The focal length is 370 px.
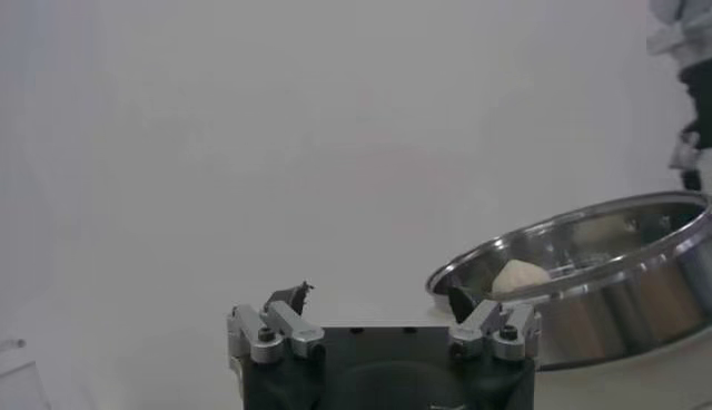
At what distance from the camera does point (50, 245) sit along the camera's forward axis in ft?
1.979

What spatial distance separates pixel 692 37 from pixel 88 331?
0.995 meters

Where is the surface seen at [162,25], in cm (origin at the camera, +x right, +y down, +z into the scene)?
(-33.7, -31.3, 62.7)

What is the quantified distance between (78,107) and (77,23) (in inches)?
5.37

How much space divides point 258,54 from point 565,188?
66.1 centimetres

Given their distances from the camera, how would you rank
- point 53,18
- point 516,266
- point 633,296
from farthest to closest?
point 53,18
point 516,266
point 633,296

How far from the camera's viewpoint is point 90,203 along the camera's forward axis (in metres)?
0.612

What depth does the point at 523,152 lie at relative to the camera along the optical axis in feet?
2.445

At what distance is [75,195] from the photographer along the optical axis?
1.996 ft

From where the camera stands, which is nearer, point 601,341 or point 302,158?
point 601,341

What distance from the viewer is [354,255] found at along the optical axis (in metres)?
0.701

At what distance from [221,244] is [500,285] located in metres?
0.468

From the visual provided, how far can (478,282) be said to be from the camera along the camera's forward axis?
1.701ft

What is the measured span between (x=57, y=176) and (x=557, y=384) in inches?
30.02

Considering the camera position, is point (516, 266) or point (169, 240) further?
point (169, 240)

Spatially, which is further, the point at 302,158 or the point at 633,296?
the point at 302,158

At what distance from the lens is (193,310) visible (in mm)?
649

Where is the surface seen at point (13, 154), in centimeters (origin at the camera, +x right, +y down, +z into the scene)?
(-56.0, -8.5, 59.0)

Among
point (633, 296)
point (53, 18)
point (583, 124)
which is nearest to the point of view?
point (633, 296)

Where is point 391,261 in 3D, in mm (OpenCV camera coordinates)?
(65, 106, 712)

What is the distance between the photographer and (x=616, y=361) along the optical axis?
301mm

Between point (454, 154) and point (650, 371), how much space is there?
0.495 m

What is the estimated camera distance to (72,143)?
607 millimetres
